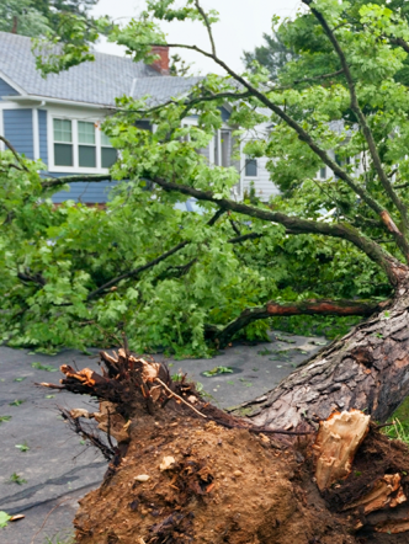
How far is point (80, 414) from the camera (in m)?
3.225
